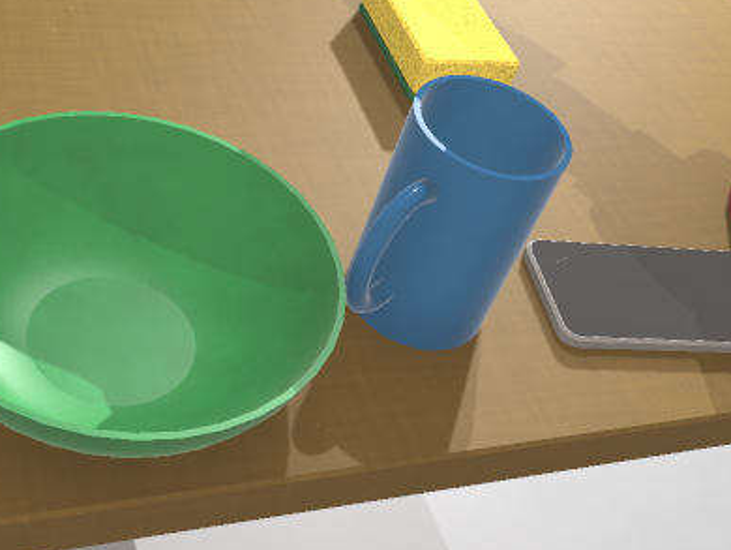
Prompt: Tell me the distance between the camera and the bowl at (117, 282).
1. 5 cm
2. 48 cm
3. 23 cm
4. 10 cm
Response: 2

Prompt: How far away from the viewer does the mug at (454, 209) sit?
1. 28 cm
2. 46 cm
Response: 2

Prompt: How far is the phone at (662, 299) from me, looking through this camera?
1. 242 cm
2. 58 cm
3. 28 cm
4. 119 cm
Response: 2

